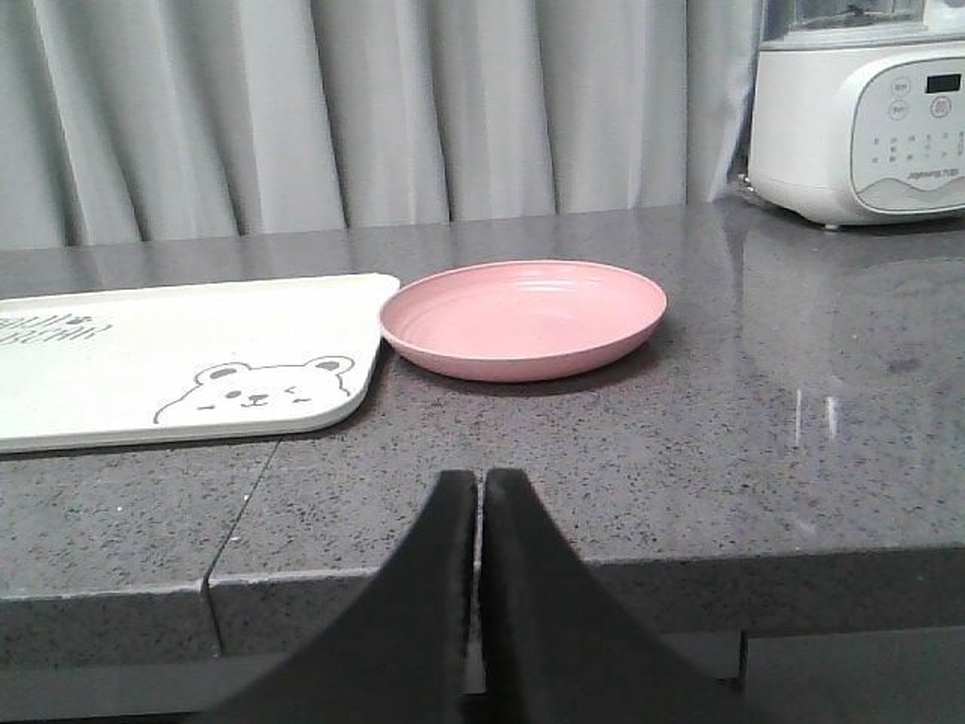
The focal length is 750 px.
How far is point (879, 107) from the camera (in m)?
0.65
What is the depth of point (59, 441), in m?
0.41
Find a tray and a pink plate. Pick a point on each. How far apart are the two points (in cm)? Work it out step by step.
Tray: pixel (238, 358), depth ≈ 52.1 cm
Pink plate: pixel (504, 320), depth ≈ 54.6 cm
Difference in the image plane ≈ 18.6 cm
Depth difference = 54.6 - 52.1 = 2.5 cm
Total distance = √(difference in the image plane² + depth difference²) = √(18.6² + 2.5²) = 18.8 cm
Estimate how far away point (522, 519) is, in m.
0.10
